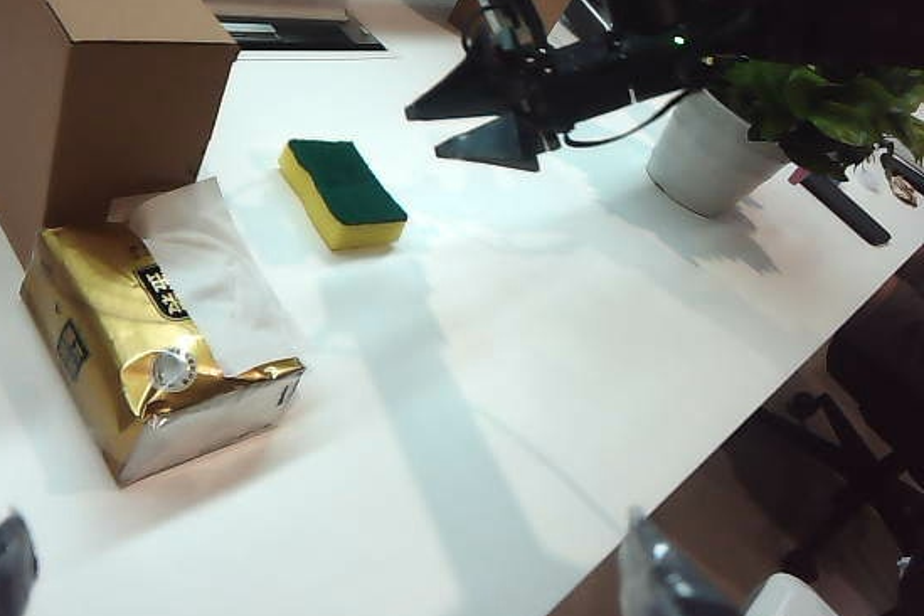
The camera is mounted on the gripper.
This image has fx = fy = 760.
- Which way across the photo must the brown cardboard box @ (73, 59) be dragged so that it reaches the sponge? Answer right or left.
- right
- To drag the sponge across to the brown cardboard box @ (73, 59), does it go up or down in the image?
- up
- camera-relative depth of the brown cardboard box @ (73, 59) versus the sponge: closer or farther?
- closer
